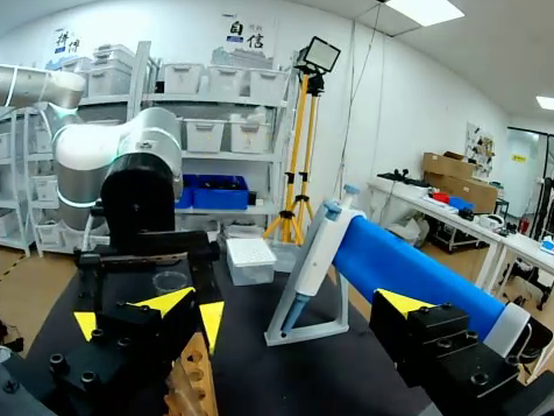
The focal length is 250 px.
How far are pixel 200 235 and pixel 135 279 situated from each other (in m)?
0.429

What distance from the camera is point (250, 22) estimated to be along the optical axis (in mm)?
1914

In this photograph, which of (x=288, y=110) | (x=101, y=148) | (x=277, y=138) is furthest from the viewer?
(x=277, y=138)

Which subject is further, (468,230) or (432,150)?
(432,150)

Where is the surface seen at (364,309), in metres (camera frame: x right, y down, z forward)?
(0.645, 0.754, 1.630)

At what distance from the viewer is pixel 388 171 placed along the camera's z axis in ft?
9.185

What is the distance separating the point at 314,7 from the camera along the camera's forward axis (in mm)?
1981

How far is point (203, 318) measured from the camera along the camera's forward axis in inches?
6.65

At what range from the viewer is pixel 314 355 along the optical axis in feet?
1.220

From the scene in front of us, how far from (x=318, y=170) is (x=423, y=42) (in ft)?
7.299

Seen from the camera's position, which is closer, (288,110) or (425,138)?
(288,110)

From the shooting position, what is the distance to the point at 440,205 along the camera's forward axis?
162.8 centimetres

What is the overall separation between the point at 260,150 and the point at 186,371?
166.4 centimetres

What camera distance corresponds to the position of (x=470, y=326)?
0.381ft

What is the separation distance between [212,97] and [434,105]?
2.988 metres

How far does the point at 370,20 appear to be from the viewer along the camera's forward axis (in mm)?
2035

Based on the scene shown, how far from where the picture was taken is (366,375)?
32.2cm

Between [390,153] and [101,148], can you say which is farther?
[390,153]

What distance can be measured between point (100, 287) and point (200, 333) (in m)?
0.179

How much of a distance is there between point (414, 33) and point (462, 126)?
1851 mm

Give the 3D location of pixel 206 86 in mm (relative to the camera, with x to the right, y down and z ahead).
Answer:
(-569, -961, 1735)

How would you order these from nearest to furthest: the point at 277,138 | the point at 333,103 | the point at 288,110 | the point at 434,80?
the point at 288,110
the point at 277,138
the point at 333,103
the point at 434,80

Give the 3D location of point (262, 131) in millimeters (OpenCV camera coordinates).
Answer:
(-107, -549, 1699)
